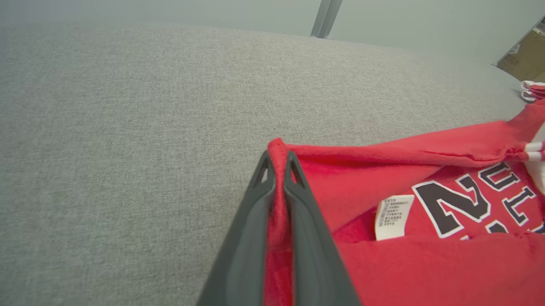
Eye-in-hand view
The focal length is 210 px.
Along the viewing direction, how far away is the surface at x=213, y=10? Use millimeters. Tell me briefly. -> The depth is 508mm.
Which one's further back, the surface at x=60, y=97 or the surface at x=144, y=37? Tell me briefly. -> The surface at x=144, y=37, by depth.
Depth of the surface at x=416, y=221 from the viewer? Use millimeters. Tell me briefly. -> Roughly 156mm.
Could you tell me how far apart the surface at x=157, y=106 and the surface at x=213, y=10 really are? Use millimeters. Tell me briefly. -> Looks like 453mm.
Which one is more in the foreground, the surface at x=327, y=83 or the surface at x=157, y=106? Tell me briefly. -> The surface at x=157, y=106 is closer to the camera.
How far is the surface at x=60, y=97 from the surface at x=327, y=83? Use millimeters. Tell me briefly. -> Looks like 252mm.
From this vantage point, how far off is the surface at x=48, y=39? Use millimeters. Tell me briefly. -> Roughly 204mm from the viewpoint.
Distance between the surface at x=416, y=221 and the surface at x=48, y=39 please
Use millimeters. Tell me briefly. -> approx 388mm
